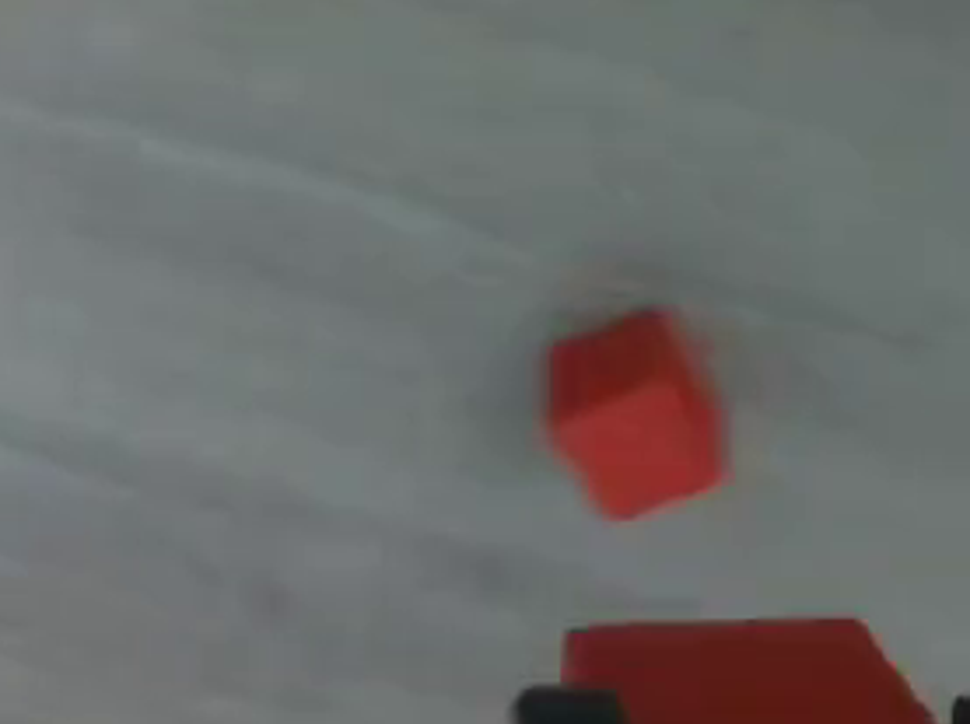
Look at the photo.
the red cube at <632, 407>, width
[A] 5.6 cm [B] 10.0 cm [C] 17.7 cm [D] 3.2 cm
[D] 3.2 cm
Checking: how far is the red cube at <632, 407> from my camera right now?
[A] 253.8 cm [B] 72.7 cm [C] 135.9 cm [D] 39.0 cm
[D] 39.0 cm
